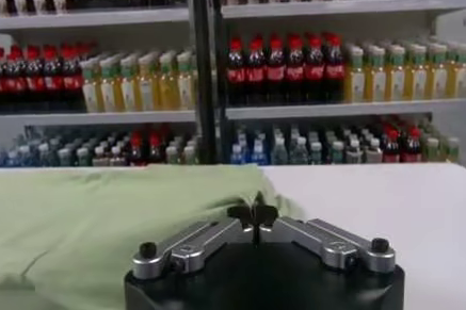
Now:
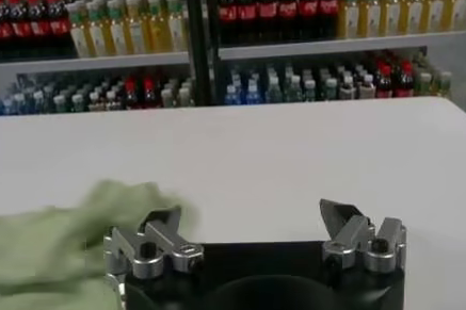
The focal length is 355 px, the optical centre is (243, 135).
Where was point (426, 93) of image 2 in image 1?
[434, 158]
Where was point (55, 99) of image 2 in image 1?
[60, 152]
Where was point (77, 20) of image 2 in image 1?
[89, 77]
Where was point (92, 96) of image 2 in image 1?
[97, 150]
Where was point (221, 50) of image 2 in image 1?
[228, 110]
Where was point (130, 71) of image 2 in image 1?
[137, 127]
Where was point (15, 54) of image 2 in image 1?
[26, 107]
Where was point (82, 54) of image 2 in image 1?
[91, 109]
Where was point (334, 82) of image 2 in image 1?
[340, 145]
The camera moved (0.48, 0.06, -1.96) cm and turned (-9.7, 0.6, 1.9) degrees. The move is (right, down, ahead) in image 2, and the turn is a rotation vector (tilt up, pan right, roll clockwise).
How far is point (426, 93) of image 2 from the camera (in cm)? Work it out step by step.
In image 1: (434, 158)
Lens distortion: small
Corrected for the turn = (434, 158) rotated by (9.7, -0.6, -1.9) degrees = (430, 91)
Disparity in x = 430 - 426 = 4 px, too small to triangulate
Depth by eye ~ 136.2 cm
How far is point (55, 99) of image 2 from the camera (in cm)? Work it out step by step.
In image 1: (60, 152)
Lens distortion: small
Corrected for the turn = (60, 152) rotated by (9.7, -0.6, -1.9) degrees = (54, 98)
Disparity in x = 54 - 55 = -1 px, too small to triangulate
Depth by eye ~ 143.3 cm
